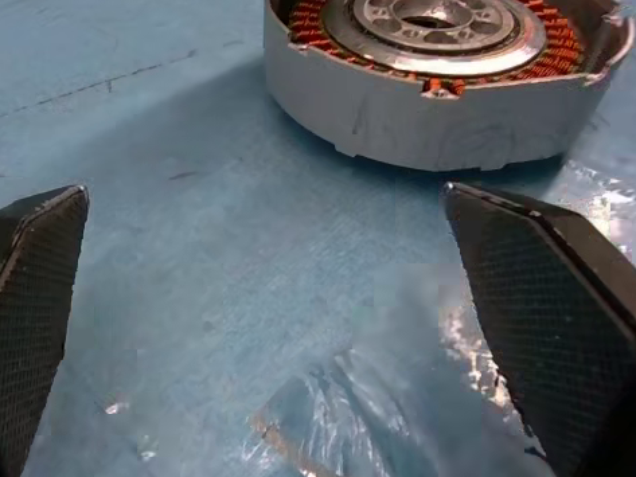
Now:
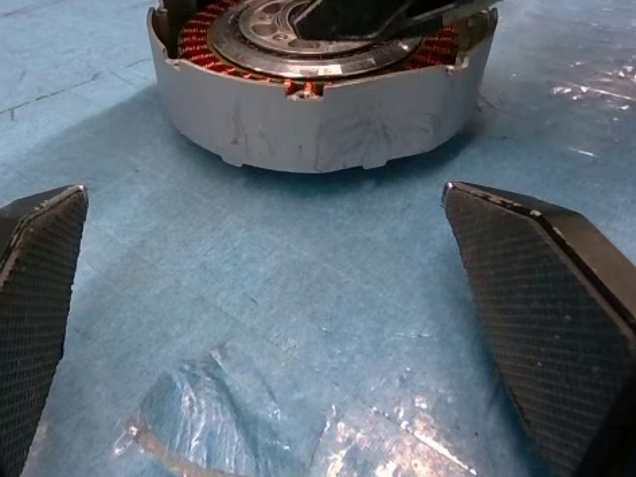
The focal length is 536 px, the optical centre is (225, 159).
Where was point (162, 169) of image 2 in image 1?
[269, 160]
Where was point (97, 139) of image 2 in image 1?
[199, 120]
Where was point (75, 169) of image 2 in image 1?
[181, 152]
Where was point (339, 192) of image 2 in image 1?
hidden
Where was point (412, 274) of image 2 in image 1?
hidden
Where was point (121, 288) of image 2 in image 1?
[238, 281]
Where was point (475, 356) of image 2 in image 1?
hidden
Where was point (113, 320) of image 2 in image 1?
[234, 314]
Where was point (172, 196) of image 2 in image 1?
[282, 190]
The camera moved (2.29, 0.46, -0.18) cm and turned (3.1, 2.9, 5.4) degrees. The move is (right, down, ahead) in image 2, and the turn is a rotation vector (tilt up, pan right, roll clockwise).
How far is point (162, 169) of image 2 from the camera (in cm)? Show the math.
In image 1: (269, 160)
Lens distortion: small
Corrected for the turn = (269, 160) rotated by (-3.1, -2.9, -5.4) degrees = (243, 186)
Shift in x = 243 − 162 = 81 px
Pixels from centre = 243 − 225 = 18 px
Depth = (focal length × move right − pixels from centre × move ahead) ÷ shift = (536 × 2.29 − 18 × (-0.18)) ÷ 81 = (1227.44 − (-3.24)) ÷ 81 = 1230.68 ÷ 81 = 15.2 cm
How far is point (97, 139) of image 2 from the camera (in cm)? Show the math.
In image 1: (199, 120)
Lens distortion: small
Corrected for the turn = (199, 120) rotated by (-3.1, -2.9, -5.4) degrees = (170, 153)
Shift in x = 170 − 97 = 73 px
Pixels from centre = 170 − 225 = -55 px
Depth = (focal length × move right − pixels from centre × move ahead) ÷ shift = (536 × 2.29 − (-55) × (-0.18)) ÷ 73 = (1227.44 − 9.9) ÷ 73 = 1217.54 ÷ 73 = 16.7 cm
